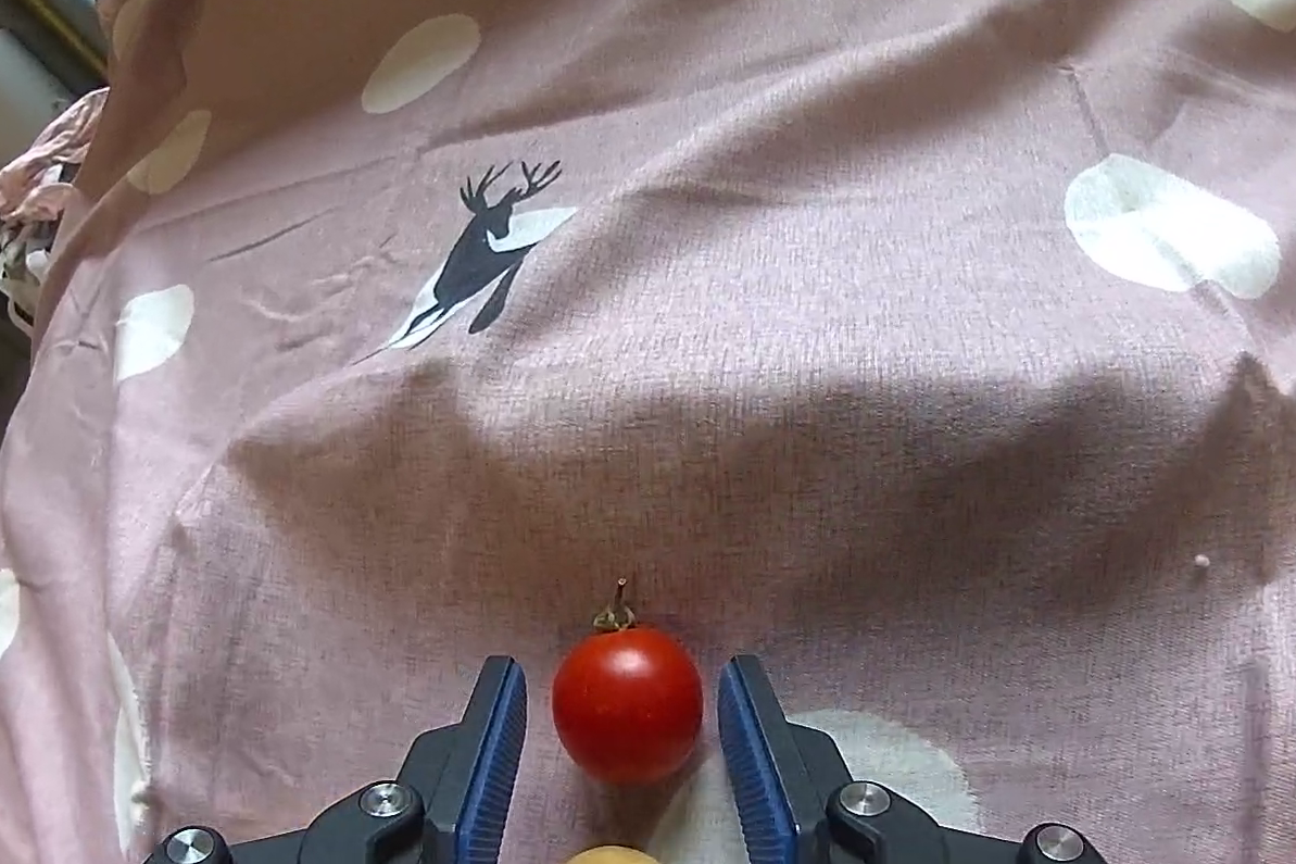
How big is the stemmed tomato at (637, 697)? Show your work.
Actual size ≈ 2.8 cm
Endpoints: (569, 650), (696, 739)
Size in pixels = √((696 - 569)² + (739 - 650)²) = 155 px
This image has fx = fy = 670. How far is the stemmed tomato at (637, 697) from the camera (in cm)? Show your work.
Distance from the camera = focal length · actual size / size in pixels = 670 · 2.8 / 155 = 12.1 cm
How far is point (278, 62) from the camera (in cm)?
29.3
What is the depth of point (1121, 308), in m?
0.105
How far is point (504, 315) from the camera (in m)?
0.138
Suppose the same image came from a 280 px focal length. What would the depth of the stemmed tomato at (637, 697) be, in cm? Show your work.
Distance from the camera = focal length · actual size / size in pixels = 280 · 2.8 / 155 = 5.1 cm
